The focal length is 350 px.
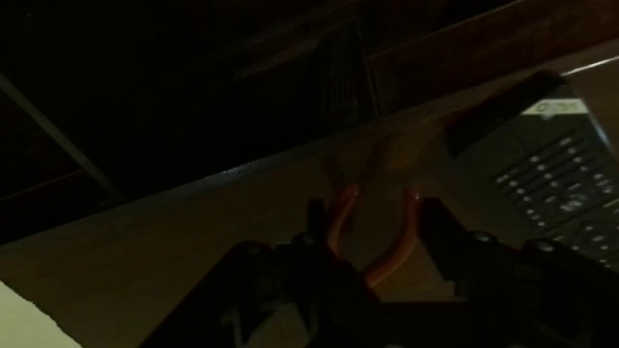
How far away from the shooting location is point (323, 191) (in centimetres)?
21.5

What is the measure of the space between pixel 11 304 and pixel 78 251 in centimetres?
10.4

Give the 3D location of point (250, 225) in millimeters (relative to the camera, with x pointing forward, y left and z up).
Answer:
(234, 40, -33)

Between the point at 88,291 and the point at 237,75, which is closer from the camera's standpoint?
the point at 88,291

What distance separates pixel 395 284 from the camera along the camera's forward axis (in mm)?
280

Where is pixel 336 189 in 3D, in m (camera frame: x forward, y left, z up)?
(0.214, -0.015, -0.008)

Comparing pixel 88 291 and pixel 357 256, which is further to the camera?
pixel 88 291

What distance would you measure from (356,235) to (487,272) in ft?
0.48

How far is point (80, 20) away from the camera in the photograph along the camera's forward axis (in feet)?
0.86

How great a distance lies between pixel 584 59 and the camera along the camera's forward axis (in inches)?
6.51

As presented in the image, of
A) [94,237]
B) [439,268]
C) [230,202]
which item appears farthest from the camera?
[94,237]

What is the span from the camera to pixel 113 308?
29.7cm

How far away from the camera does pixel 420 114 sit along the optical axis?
0.18 metres

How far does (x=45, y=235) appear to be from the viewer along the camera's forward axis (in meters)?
0.24

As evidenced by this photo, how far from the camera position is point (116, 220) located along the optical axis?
23.3 centimetres

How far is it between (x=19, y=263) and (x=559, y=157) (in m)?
0.35

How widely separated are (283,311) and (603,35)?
0.33 metres
